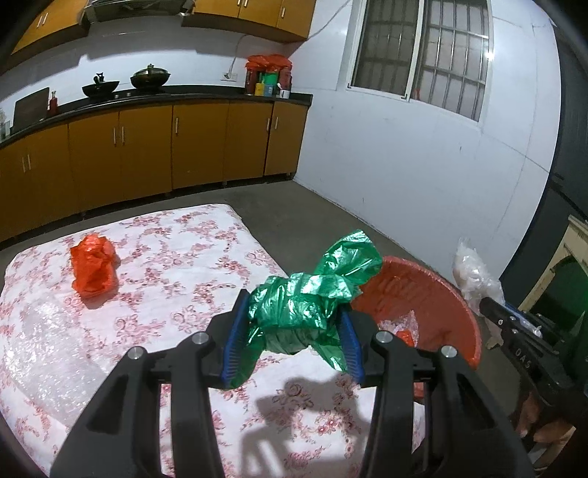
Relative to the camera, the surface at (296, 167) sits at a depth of 2.11 m.
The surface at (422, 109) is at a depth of 1.08 m.
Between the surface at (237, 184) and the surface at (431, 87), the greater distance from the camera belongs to the surface at (237, 184).
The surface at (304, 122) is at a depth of 1.87 m.
